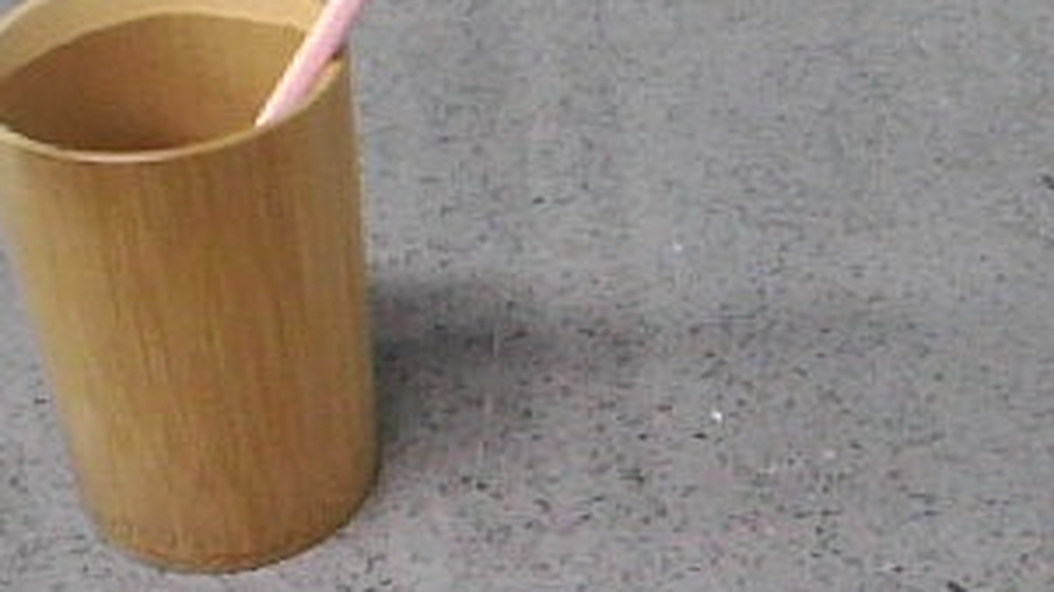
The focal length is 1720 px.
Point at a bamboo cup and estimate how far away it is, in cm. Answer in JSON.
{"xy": [180, 236], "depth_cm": 35.4}
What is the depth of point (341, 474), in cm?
42.9
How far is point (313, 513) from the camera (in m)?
0.428
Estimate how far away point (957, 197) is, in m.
0.540
